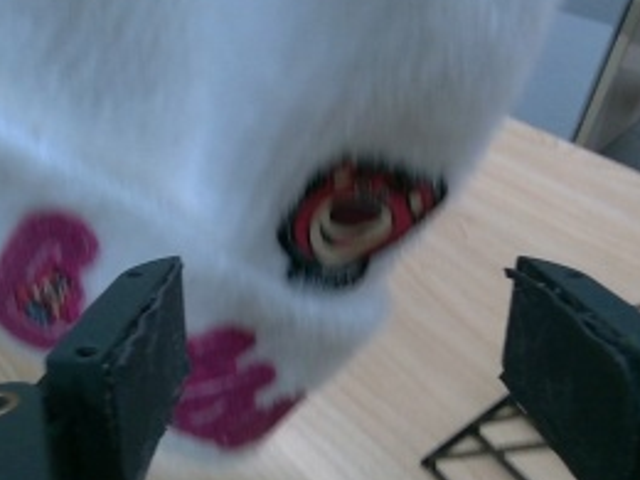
- Distance from camera: which is greater, pixel column 626, row 291 or pixel column 577, row 178?
- Pixel column 577, row 178
- What depth does the camera see pixel column 395, row 311 at? I need it in m.
- 0.344 meters
- How much distance lies between pixel column 589, row 52 and pixel column 449, row 436, point to point? I need it in m.
- 1.352 meters
- Determine whether pixel column 449, row 436 is positioned farther from the camera than pixel column 589, row 52. Answer yes or no.
- No
- Of pixel column 567, row 38 and pixel column 171, row 304, which is a longer way from the camera?
- Pixel column 567, row 38
